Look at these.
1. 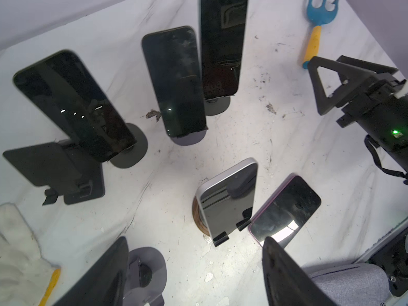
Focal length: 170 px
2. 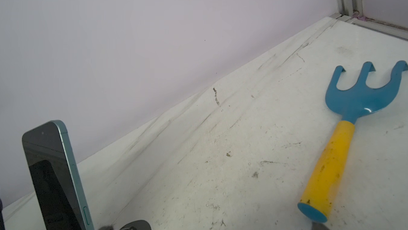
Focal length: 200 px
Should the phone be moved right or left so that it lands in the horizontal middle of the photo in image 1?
left
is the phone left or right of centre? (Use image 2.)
left
